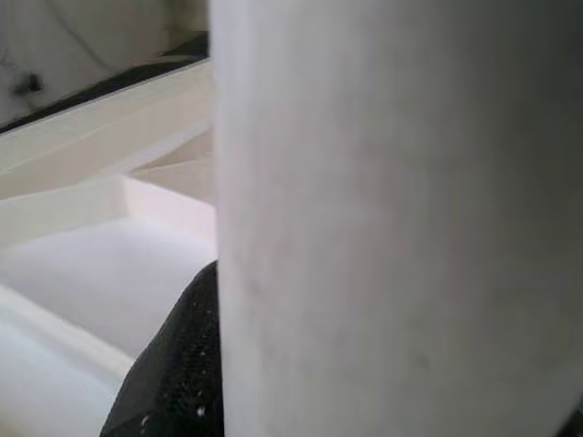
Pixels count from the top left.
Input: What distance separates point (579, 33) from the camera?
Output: ~4.0 cm
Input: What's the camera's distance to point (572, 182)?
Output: ~4.5 cm
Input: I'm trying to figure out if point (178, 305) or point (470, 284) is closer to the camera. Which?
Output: point (470, 284)
